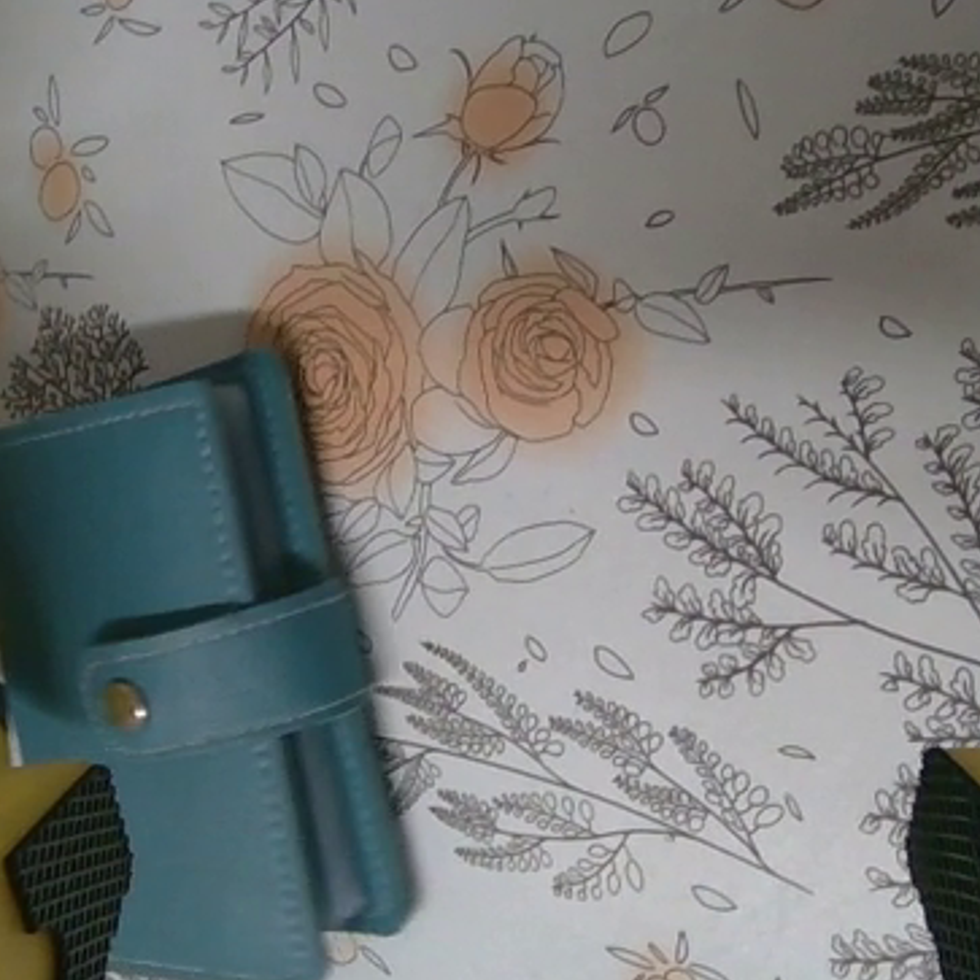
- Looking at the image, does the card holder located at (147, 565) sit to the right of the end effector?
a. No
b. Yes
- a. No
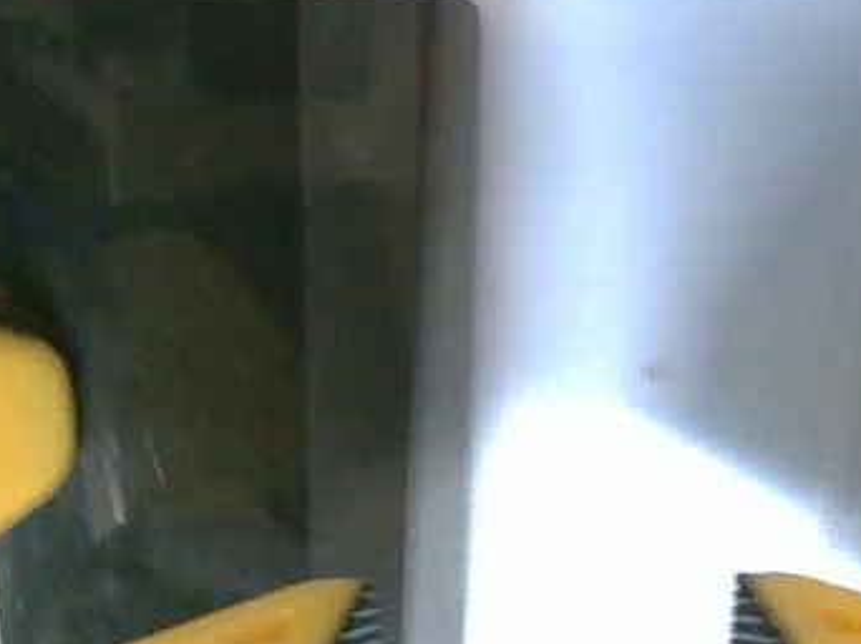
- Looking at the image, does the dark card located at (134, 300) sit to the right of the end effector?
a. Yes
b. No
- b. No
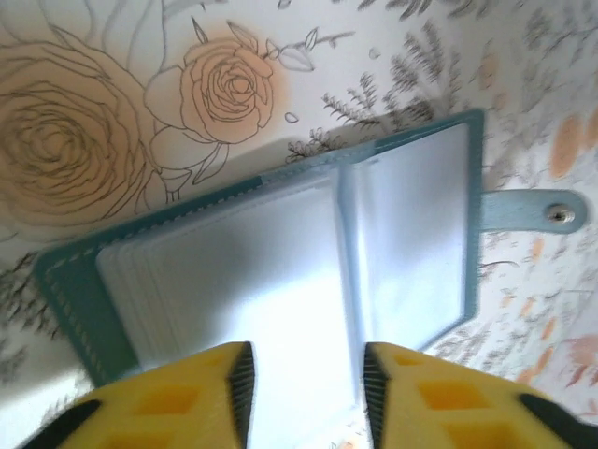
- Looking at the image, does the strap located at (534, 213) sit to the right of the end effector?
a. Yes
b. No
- a. Yes
